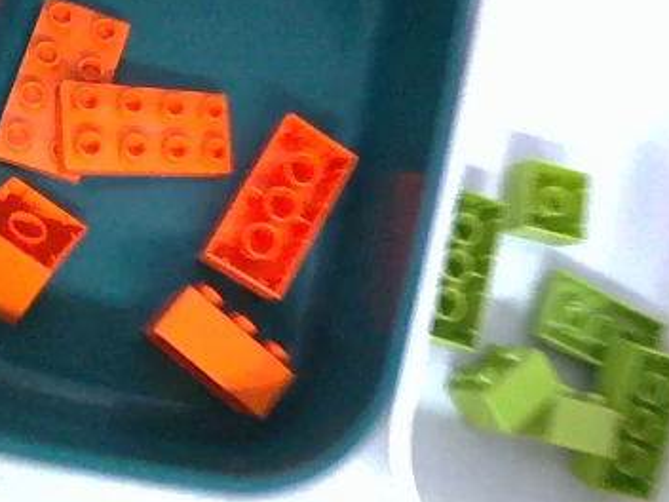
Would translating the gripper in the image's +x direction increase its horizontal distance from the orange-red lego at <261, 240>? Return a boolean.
True
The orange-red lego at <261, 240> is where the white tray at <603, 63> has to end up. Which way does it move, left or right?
Left.
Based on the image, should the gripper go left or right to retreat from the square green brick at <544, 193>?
Left.
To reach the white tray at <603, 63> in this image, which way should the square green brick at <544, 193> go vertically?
Up.
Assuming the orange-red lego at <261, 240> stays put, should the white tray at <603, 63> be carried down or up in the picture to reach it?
Down.
